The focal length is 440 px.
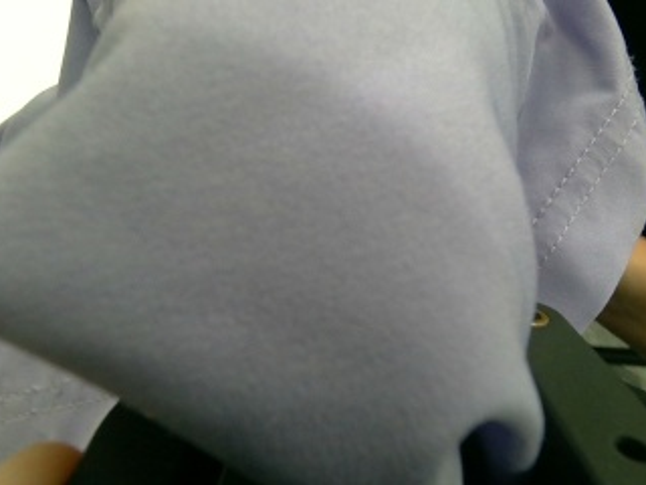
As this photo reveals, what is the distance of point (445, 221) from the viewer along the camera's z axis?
0.178 feet

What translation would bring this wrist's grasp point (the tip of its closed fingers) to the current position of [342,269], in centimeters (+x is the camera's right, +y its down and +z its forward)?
(-1.4, -0.4, -6.0)

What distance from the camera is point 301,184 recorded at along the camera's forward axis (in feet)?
0.175

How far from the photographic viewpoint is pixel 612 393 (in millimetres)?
63

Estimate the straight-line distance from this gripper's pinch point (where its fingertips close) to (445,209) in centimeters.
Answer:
6.0

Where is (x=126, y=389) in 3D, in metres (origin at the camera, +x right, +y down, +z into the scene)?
(-0.022, 0.017, 0.051)

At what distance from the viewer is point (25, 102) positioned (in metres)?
0.272

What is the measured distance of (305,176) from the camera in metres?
0.053

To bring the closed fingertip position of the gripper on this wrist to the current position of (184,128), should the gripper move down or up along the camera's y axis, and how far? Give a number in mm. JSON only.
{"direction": "up", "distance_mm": 21}

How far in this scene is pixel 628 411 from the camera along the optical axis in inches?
2.34

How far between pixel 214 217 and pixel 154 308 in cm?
1.2

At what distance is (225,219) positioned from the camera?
0.171ft

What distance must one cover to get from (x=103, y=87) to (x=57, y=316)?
2.6 cm

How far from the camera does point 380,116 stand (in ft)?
0.181

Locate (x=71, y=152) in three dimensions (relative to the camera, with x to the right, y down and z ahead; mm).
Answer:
(-28, -10, 50)

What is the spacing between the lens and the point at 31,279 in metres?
0.048

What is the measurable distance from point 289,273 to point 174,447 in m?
0.033

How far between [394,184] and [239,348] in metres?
0.027

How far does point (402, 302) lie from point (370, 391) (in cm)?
1.2

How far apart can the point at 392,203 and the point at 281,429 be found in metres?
0.031

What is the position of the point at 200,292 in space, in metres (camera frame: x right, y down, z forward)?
(-0.014, 0.006, 0.051)
